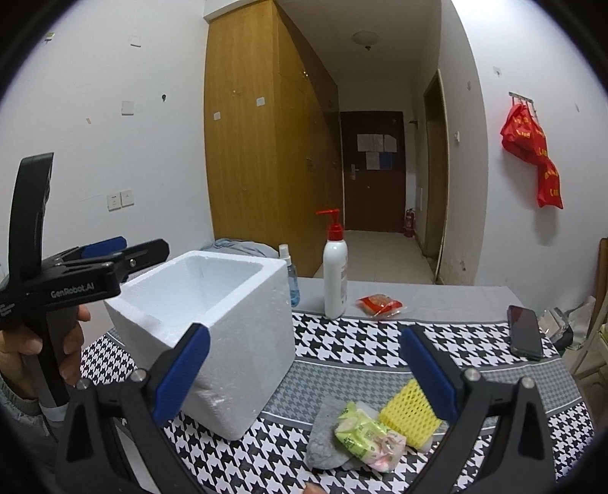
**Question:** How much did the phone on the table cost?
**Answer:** I can't tell the phone's price from a photo.

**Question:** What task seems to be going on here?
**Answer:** Picking up or sorting tabletop items

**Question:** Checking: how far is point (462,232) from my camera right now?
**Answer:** Approximately 4.5 ft.

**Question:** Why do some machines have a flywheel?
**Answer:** A flywheel stores energy as it spins, which helps keep the machine's speed steady.

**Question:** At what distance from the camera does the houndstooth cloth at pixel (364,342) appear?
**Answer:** Approximately 1.2 ft.

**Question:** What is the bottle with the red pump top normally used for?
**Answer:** A pump bottle like that is normally used to dispense a liquid such as soap or lotion.

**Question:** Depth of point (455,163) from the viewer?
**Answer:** Approximately 4.7 ft.

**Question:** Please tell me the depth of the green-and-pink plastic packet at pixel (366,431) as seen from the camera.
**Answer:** Approximately 0.6 ft.

